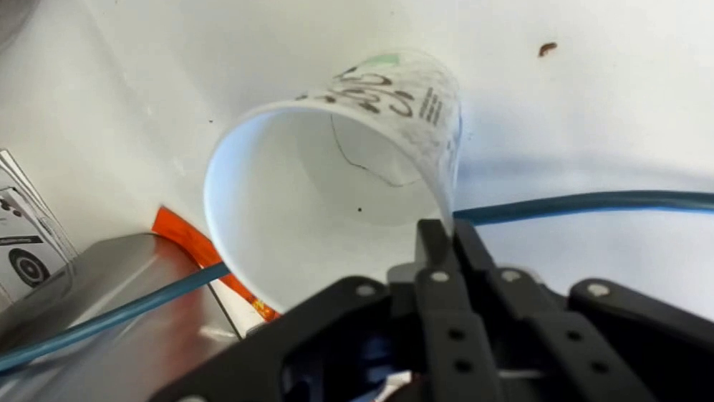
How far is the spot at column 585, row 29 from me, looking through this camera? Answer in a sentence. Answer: From the lens, the spot at column 585, row 29 is about 220 millimetres away.
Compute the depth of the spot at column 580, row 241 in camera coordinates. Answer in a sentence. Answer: The camera depth at the spot at column 580, row 241 is 266 millimetres.
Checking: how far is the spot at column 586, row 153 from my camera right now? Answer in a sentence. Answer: The distance from the camera to the spot at column 586, row 153 is 244 millimetres.
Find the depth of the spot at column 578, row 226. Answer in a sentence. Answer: The distance from the camera to the spot at column 578, row 226 comes out to 262 millimetres.
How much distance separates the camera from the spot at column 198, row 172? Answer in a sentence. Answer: Along the camera's viewing axis, the spot at column 198, row 172 is 333 millimetres out.
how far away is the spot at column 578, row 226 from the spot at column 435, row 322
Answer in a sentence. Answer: From the spot at column 435, row 322 to the spot at column 578, row 226 it is 187 millimetres.
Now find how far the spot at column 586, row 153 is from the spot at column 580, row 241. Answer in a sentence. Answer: distance from the spot at column 580, row 241 to the spot at column 586, row 153 is roughly 48 millimetres
